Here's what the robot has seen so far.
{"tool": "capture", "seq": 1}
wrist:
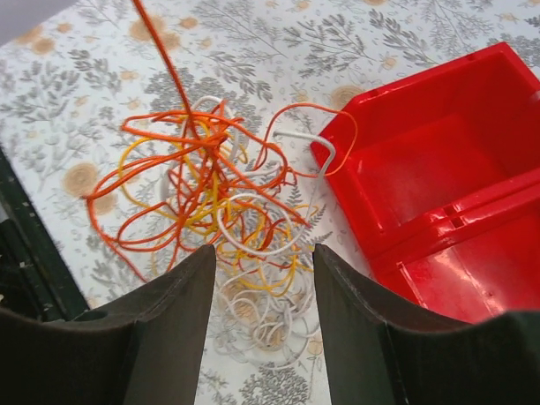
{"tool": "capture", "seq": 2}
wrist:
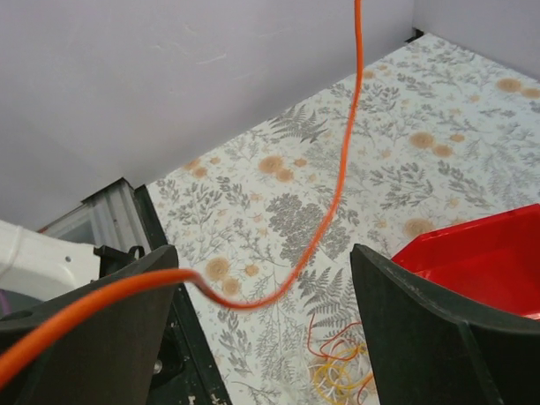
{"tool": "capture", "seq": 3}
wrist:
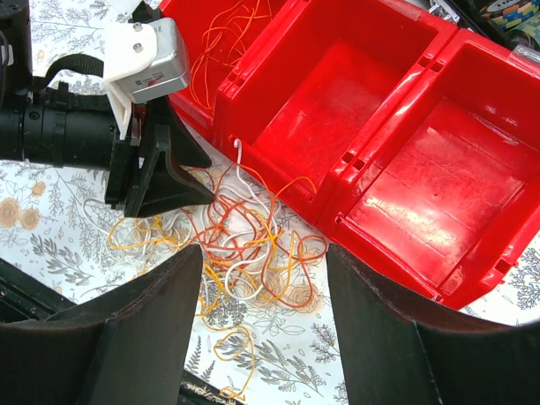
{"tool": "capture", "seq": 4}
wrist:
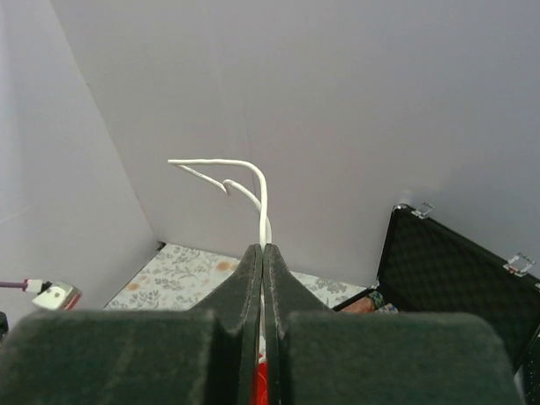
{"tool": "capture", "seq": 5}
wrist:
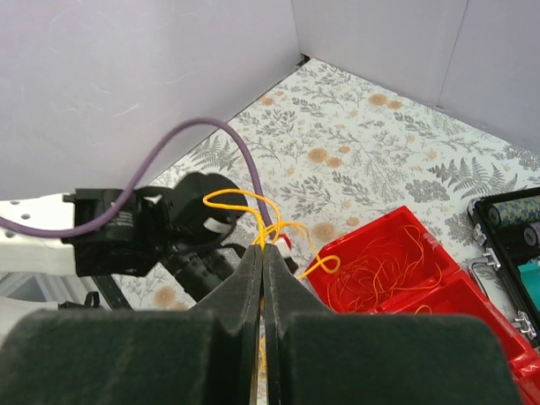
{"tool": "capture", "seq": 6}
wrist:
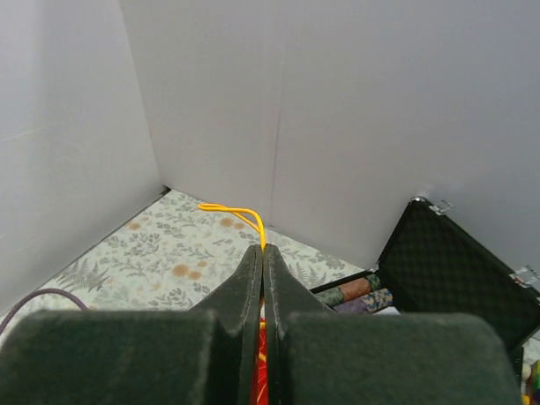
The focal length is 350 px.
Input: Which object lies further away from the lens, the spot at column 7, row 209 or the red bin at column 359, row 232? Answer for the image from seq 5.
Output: The red bin at column 359, row 232
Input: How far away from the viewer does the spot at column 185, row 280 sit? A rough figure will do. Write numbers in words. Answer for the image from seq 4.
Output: Ninety-five centimetres
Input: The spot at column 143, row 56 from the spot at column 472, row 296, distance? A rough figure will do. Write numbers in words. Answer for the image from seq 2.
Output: Sixty-one centimetres
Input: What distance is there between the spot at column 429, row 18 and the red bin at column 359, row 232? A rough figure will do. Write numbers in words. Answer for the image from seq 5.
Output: Forty-two centimetres
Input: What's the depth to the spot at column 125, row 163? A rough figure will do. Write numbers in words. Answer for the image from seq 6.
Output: Ninety-seven centimetres
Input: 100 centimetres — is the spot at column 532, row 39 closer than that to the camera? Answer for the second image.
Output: Yes
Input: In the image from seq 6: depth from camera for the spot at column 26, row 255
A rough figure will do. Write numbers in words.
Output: Eighty centimetres
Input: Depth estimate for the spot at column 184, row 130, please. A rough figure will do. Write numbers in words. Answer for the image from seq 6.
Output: Ninety-five centimetres
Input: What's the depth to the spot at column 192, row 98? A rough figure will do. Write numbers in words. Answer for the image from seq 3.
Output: Thirty-nine centimetres
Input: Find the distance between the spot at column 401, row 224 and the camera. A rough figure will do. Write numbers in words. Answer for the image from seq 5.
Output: Fifty-two centimetres
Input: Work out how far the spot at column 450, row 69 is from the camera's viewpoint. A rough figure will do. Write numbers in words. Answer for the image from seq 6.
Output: Fifty-seven centimetres
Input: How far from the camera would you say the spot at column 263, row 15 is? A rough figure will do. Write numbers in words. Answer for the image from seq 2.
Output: Sixty-four centimetres
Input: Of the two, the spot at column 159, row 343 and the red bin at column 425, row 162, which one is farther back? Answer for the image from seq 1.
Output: The red bin at column 425, row 162
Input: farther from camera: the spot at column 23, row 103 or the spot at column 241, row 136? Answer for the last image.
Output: The spot at column 241, row 136
